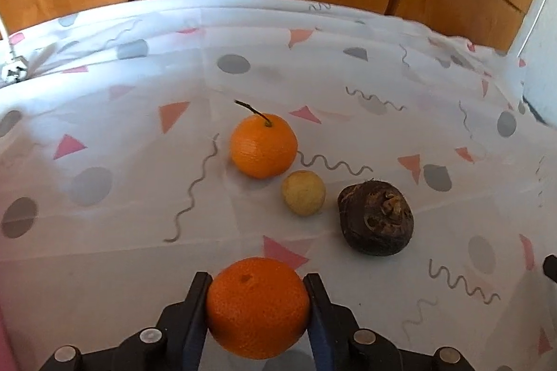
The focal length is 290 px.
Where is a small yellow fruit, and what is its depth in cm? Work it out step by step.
Position in the image: (304, 193)
Endpoints: (300, 170), (307, 216)
Size in the image = sqrt((307 - 300)^2 + (216 - 170)^2) = 47 px
True size ≈ 2.6 cm
Depth = focal length * true size / size in the image = 290 * 2.6 / 47 = 16.0 cm
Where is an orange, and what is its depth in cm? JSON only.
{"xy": [259, 308], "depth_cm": 8.8}
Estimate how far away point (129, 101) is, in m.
0.205
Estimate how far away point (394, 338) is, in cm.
12.9
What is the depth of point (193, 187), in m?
0.168
